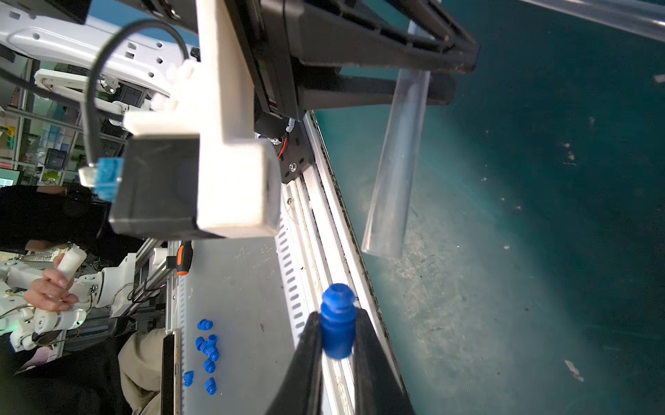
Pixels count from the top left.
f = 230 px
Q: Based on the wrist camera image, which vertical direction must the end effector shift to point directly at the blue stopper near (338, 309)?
up
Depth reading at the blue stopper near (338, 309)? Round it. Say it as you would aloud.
eight centimetres
